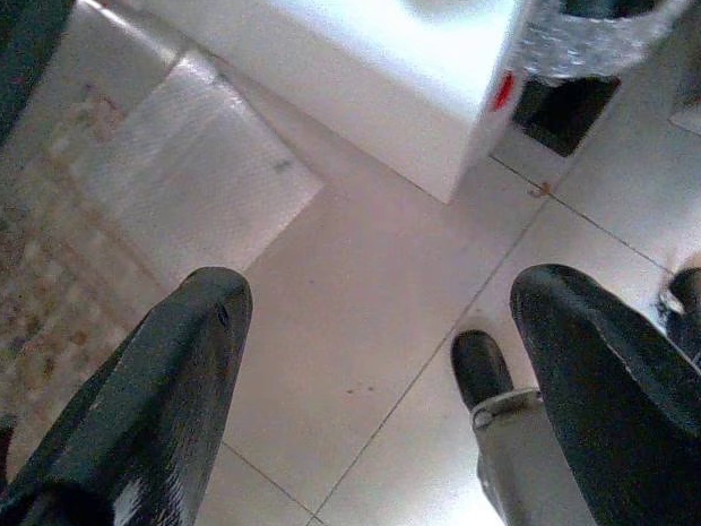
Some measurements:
| more remote of the point at x=579, y=455 and the bubble-wrap sheet near x=192, y=165 | The bubble-wrap sheet near x=192, y=165. |
| farther from viewpoint the point at x=183, y=144 vs the point at x=643, y=441 | The point at x=183, y=144. |
| depth to the point at x=149, y=158 | 28 inches. |
| range the bubble-wrap sheet near x=192, y=165 to the point at x=643, y=441 | 29 inches. |
| the point at x=342, y=208 camera depth | 26 inches. |
| the point at x=227, y=188 observed depth | 27 inches. |
| estimated depth of the point at x=368, y=223 | 26 inches. |
